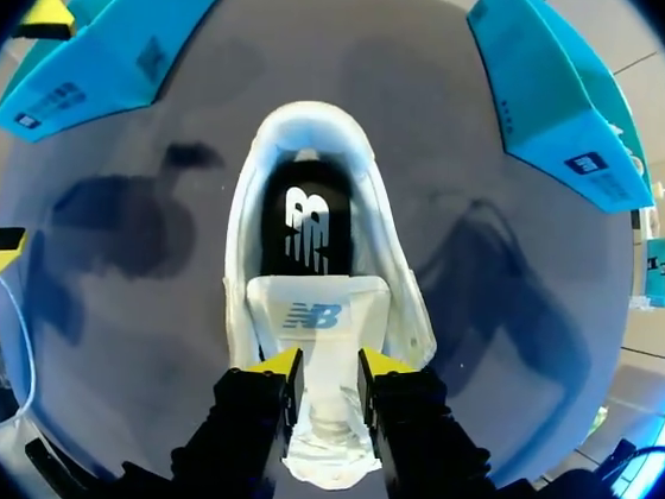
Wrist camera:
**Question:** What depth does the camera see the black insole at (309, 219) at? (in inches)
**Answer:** 6 inches.

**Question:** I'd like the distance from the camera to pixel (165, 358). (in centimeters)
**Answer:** 18 centimeters.

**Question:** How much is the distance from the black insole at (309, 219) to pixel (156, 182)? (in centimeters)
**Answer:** 16 centimeters.

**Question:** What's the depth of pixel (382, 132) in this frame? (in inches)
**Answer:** 8 inches.

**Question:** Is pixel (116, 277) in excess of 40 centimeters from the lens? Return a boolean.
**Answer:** False

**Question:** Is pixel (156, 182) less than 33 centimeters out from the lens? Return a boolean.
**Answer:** True

